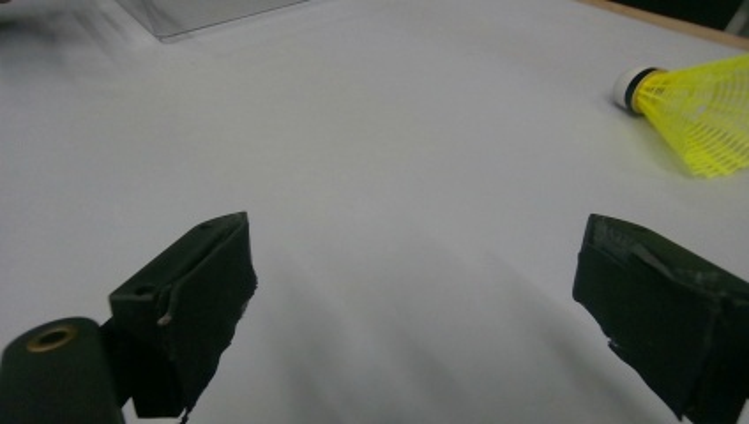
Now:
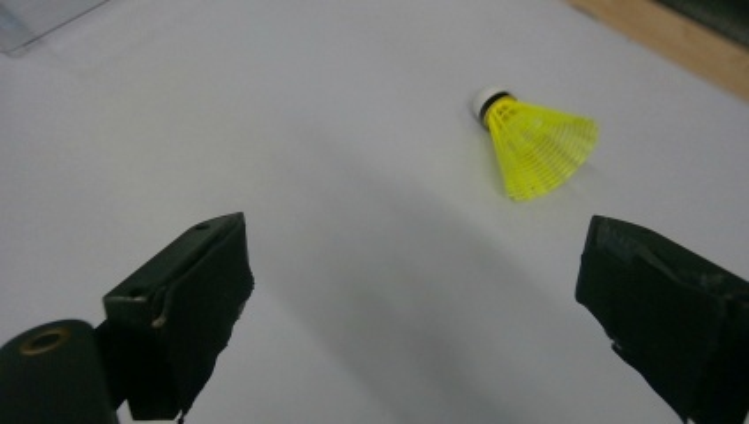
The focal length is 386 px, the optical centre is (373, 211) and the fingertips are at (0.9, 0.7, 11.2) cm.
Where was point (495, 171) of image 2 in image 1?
[661, 152]
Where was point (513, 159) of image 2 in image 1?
[685, 130]
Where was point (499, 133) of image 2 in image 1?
[655, 109]
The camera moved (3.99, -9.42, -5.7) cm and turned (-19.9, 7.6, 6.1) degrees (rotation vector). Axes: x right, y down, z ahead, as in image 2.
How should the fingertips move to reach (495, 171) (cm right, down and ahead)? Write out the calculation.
Match in image 1: (661, 152)
Lens distortion: small
Corrected for the turn = (661, 152) rotated by (19.9, -7.6, -6.1) degrees = (604, -17)
Shift in y = -17 − 171 = -188 px
Pixels from centre = -17 − 211 = -228 px
Depth = (focal length × move down − pixels from centre × move ahead) / shift = (386 × (-9.42) − (-228) × (-5.7)) / (-188) = (-3636.12 − 1299.6) / (-188) = -4935.72 / (-188) = 26.3 cm
Right of the camera = (x − centre x) × depth / focal length = (495 − 373) × 26.3 / 386 = 8.3 cm
Down from the camera = (y − centre y) × depth / focal length = (171 − 211) × 26.3 / 386 = -2.7 cm
Offset = (right, down, depth) − fingertips = (8.3, -2.7, 26.3) − (0.9, 0.7, 11.2) = (7.4, -3.4, 15.1) cm
If I closed now, would that point be between the fingertips? no
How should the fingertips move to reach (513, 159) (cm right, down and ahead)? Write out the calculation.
Match in image 1: (685, 130)
Lens distortion: small
Corrected for the turn = (685, 130) rotated by (19.9, -7.6, -6.1) degrees = (630, -45)
Shift in y = -45 − 159 = -204 px
Pixels from centre = -45 − 211 = -256 px
Depth = (focal length × move down − pixels from centre × move ahead) / shift = (386 × (-9.42) − (-256) × (-5.7)) / (-204) = (-3636.12 − 1459.2) / (-204) = -5095.32 / (-204) = 25.0 cm
Right of the camera = (x − centre x) × depth / focal length = (513 − 373) × 25.0 / 386 = 9.1 cm
Down from the camera = (y − centre y) × depth / focal length = (159 − 211) × 25.0 / 386 = -3.4 cm
Offset = (right, down, depth) − fingertips = (9.1, -3.4, 25.0) − (0.9, 0.7, 11.2) = (8.2, -4.1, 13.8) cm
If I closed now, would that point be between the fingertips? no
